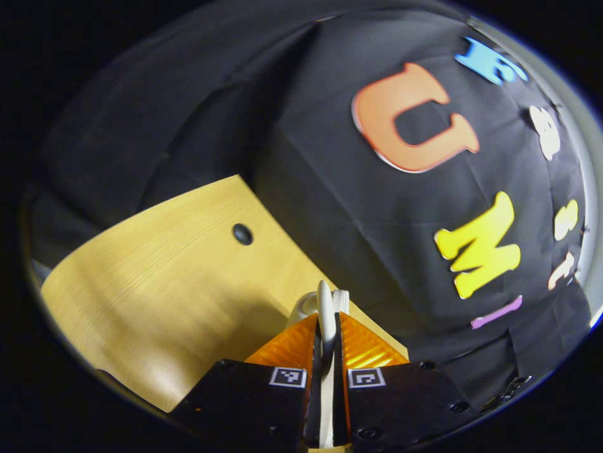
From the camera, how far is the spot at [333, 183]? Looking through the camera, the spot at [333, 183] is about 42.1 centimetres away.
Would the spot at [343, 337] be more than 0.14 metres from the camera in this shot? No
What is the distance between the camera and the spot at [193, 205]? The estimated depth of the spot at [193, 205] from the camera is 31.3 centimetres.
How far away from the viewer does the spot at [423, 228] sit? The camera is separated from the spot at [423, 228] by 42.2 centimetres.
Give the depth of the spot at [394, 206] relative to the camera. The spot at [394, 206] is at a depth of 41.7 centimetres.
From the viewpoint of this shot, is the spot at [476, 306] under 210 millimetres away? No
